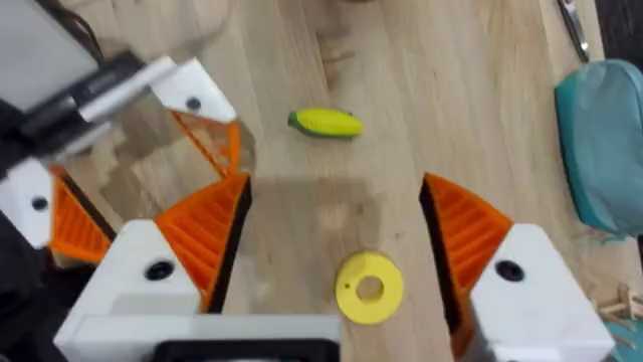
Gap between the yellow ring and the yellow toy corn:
146 millimeters
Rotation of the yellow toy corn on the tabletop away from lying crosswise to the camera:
3 degrees
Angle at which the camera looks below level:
81 degrees
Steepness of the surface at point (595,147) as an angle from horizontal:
63 degrees
